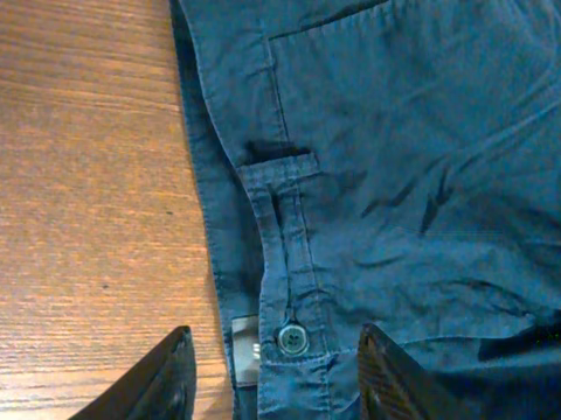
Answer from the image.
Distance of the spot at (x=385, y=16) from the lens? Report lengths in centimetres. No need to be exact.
23 centimetres.
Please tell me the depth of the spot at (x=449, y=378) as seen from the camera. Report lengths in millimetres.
236 millimetres.
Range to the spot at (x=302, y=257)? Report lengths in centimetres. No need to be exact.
22 centimetres.
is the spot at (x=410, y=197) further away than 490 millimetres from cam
No.
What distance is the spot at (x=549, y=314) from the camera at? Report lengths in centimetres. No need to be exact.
24 centimetres.
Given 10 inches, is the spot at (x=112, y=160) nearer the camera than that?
Yes.
